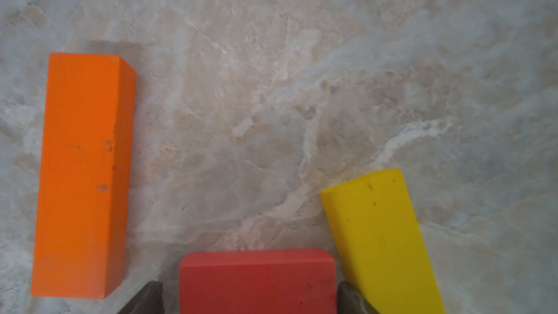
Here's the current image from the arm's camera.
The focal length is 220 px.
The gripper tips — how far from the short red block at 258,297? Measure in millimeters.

9

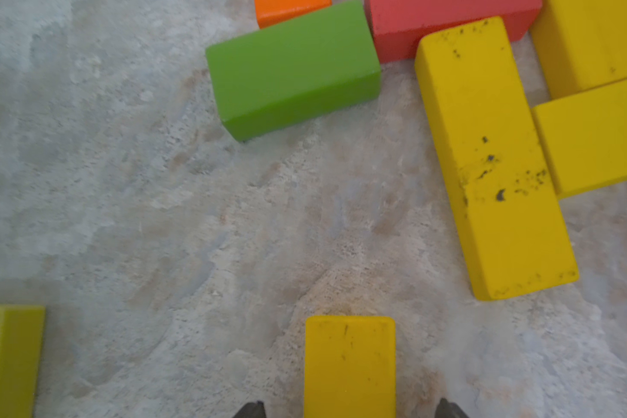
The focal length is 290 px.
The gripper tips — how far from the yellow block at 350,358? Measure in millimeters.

19

